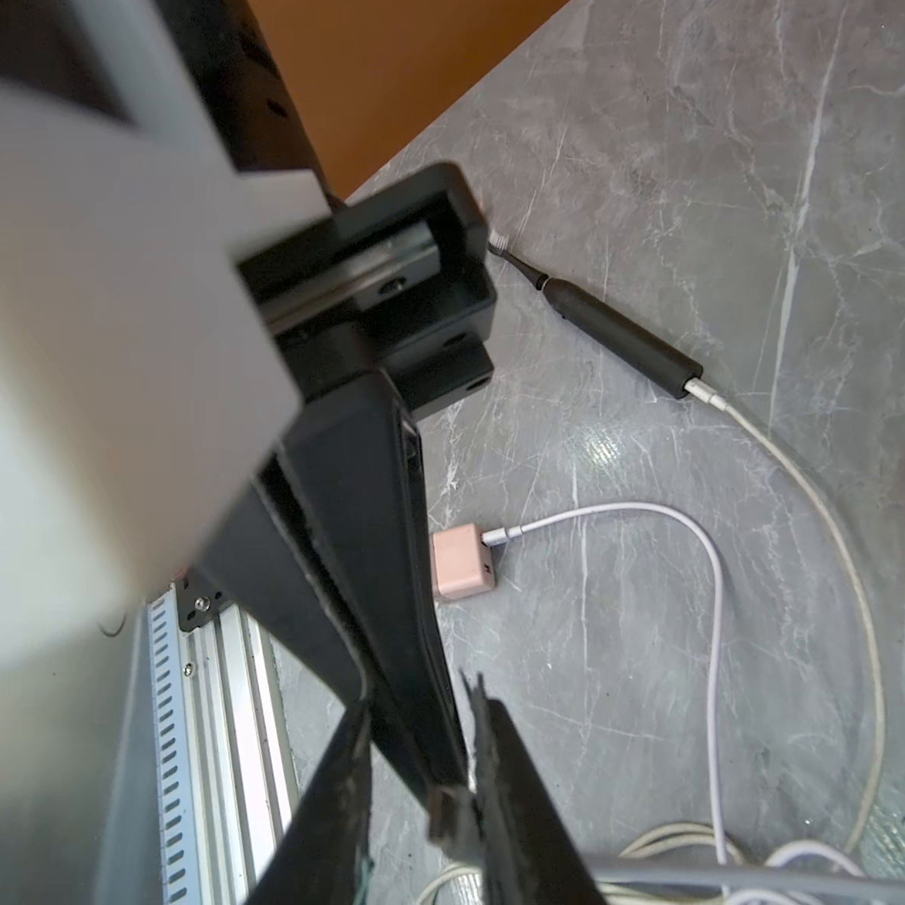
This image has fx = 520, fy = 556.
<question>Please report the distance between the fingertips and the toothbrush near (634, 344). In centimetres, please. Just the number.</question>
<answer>31.4</answer>
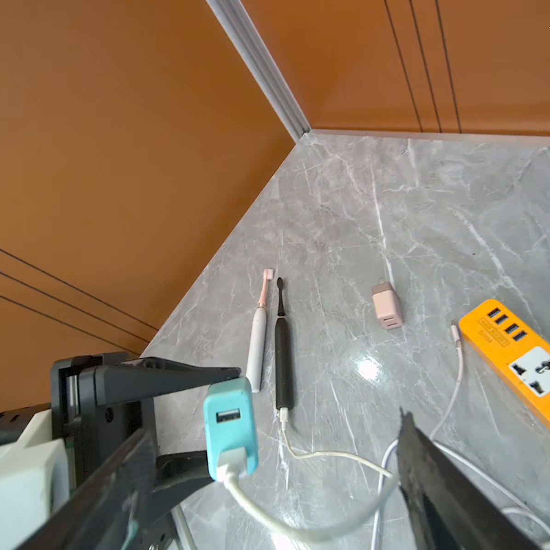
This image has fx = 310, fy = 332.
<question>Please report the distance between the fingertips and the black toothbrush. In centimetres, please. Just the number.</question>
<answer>41.3</answer>
